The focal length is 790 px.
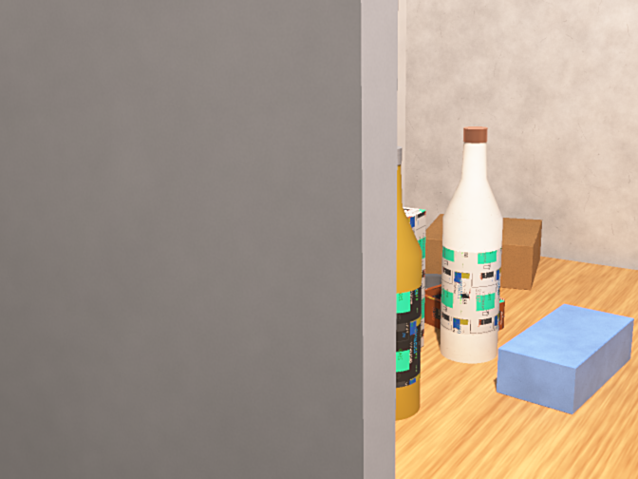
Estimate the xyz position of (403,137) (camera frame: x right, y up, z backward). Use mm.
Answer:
(135, 164, -1274)

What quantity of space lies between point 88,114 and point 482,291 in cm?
79.6

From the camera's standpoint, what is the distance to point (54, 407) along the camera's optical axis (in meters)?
0.323

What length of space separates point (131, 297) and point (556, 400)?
722mm

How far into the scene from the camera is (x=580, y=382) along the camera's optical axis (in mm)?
894

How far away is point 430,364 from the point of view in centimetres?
103.1

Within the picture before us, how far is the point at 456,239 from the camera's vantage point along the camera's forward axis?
0.998m

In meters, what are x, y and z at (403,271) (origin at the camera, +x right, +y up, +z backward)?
(0.090, -0.034, -0.844)

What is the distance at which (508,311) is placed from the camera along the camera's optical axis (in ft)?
3.983

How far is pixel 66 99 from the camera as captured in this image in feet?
0.906

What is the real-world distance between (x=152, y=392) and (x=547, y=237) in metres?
1.322

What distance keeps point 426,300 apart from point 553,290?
0.270 meters

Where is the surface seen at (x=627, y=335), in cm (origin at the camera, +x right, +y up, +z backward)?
(39.2, -12.1, -100.3)

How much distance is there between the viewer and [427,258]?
4.437 ft

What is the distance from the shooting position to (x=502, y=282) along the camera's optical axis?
1.319 meters

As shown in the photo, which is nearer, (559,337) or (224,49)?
(224,49)

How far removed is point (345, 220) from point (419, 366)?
2.281ft

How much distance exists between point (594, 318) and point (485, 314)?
0.465ft

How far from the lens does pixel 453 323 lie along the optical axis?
1028mm
